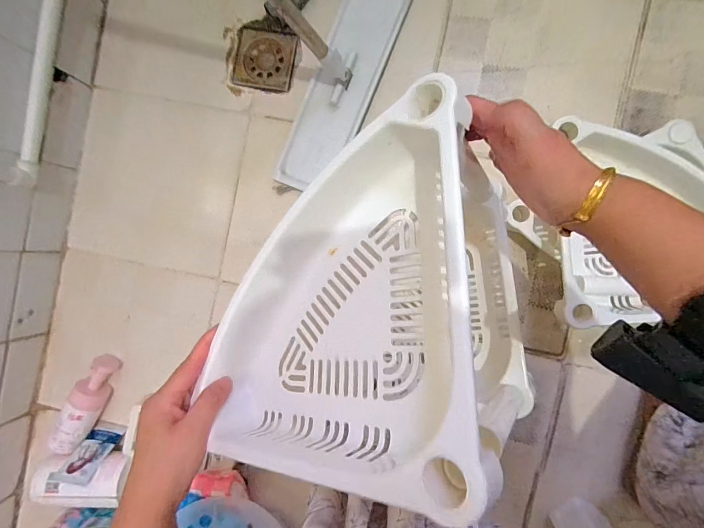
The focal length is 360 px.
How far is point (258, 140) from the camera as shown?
25.37 inches

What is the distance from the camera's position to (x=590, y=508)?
0.555 metres

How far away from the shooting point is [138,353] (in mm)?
668

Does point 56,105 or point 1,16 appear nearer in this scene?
point 1,16

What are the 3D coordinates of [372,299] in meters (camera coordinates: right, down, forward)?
(0.018, 0.031, 0.308)

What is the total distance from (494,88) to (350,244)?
439mm

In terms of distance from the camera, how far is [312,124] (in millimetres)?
623

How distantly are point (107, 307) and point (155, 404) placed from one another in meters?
0.463

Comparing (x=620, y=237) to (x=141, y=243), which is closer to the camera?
(x=620, y=237)

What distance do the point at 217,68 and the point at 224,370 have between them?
55.5 cm

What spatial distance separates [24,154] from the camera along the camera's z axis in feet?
1.833

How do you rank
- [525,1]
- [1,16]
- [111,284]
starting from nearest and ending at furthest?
[1,16]
[525,1]
[111,284]

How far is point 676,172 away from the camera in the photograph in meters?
0.465

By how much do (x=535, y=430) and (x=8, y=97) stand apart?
0.962m

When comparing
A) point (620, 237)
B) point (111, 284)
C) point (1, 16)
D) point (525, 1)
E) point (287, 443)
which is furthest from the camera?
point (111, 284)

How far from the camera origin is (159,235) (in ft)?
2.175

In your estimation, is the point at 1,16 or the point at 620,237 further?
the point at 1,16

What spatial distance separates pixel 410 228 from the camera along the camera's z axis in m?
0.300

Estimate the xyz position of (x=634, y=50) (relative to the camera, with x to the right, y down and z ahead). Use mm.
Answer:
(455, -344, 579)

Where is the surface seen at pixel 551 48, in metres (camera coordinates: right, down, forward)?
(0.323, -0.350, 0.582)

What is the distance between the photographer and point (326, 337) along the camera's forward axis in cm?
33.0

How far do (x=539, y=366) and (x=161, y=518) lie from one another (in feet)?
1.827

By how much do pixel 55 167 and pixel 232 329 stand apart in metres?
0.538
